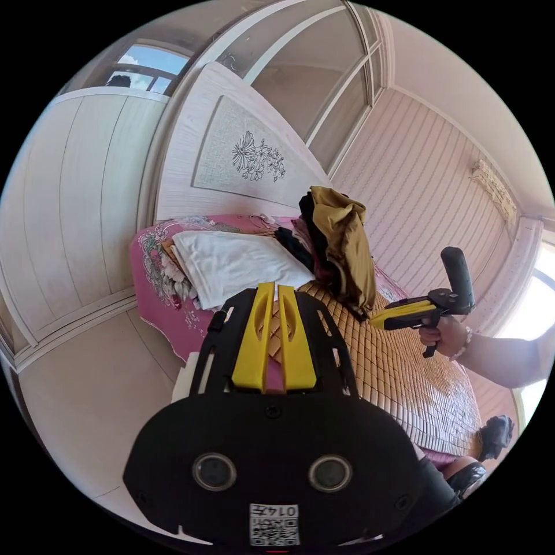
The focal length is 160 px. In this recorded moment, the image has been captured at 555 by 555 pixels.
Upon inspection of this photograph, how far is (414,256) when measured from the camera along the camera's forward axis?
161.3 centimetres

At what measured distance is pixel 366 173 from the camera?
5.199 feet

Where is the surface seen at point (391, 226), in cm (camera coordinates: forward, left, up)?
(165.8, -137.1, 67.8)

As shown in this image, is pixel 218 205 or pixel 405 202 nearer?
pixel 218 205

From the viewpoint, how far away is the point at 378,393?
1.008 feet

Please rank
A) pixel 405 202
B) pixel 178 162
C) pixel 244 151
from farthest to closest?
1. pixel 405 202
2. pixel 244 151
3. pixel 178 162

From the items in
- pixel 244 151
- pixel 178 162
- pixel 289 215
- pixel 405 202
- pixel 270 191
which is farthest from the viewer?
pixel 405 202

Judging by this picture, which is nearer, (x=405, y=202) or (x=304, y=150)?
(x=304, y=150)

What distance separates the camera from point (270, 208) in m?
0.935

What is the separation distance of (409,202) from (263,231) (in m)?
1.939

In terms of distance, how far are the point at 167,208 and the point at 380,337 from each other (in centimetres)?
85.7

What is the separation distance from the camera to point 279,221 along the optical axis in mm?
978

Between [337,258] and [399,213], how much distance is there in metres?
1.833

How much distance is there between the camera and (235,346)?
72 mm

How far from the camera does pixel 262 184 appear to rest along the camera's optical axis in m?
0.734

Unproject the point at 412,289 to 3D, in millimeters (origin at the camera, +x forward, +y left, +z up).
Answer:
(1719, -1739, -95)

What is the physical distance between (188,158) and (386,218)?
82.42 inches

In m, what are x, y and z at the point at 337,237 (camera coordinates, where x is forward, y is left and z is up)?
(0.469, -0.175, 0.137)

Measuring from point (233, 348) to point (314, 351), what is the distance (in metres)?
0.038

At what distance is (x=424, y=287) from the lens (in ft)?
5.345

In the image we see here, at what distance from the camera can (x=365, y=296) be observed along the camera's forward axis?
559mm

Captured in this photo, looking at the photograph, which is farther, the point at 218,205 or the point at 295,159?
the point at 295,159

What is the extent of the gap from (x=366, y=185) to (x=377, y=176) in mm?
201
